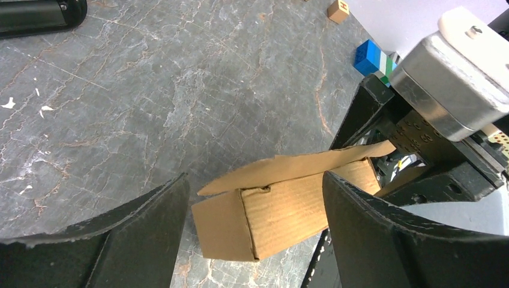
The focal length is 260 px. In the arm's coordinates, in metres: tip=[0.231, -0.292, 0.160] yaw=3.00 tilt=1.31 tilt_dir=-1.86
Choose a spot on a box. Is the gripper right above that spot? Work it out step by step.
Box: at (259, 218)
Where the gripper would land: (216, 197)
Offset right in the picture ≈ 0.023 m
Offset up in the picture ≈ -0.018 m
Picture right, in the arm's axes = (cos(yaw), sin(yaw)) = (cos(3.00), sin(3.00)) = (-0.990, 0.141)
Picture up, in the arm's axes = (-sin(yaw), cos(yaw)) = (-0.141, -0.990)
Move = offset right * picture right + offset up * picture up = 0.023 * (-0.990, 0.141) + (-0.018) * (-0.141, -0.990) = (-0.020, 0.021) m
Target = tip + move = (0.231, -0.292) + (-0.020, 0.021) = (0.211, -0.271) m
Distance to move = sqrt((-0.020)^2 + 0.021^2) = 0.029 m
Lined up (within 0.02 m)? 0.029 >= 0.02, so no
